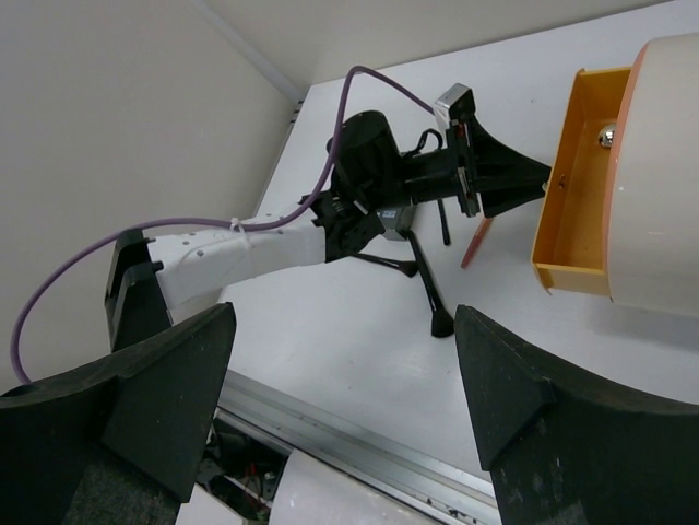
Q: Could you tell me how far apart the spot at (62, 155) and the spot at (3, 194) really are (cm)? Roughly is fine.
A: 11 cm
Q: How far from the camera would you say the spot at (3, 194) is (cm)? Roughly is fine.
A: 68 cm
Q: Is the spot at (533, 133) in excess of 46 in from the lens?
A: Nope
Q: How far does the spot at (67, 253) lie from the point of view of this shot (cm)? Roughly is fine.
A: 75 cm
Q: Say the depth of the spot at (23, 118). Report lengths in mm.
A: 691 mm
